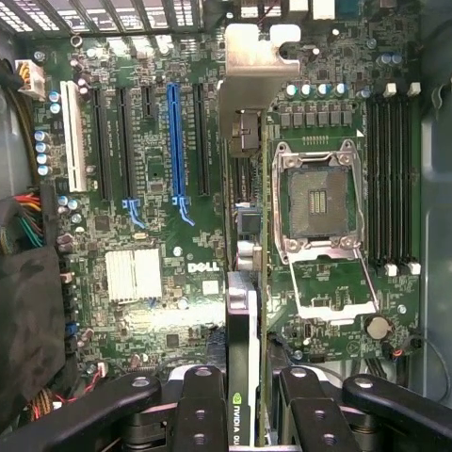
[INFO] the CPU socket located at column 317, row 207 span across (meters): 0.075
